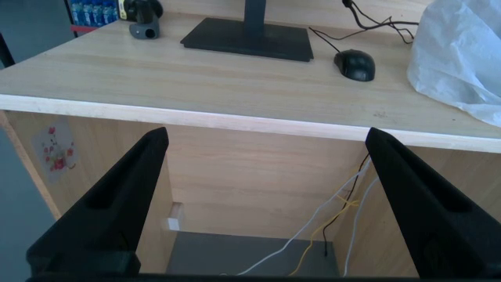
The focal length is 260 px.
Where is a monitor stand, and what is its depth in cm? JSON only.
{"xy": [247, 37], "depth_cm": 45.7}
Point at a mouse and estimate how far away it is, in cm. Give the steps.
Pixel: (355, 63)
Edges: (337, 65), (374, 65)
Apparent span = 374 - 337 = 37 px
Real span ~ 5.3 cm
Depth = focal length * real span / apparent span = 260 * 5.3 / 37 = 37.2 cm
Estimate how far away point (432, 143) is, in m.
0.282
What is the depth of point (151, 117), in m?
0.271
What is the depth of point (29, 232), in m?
1.079
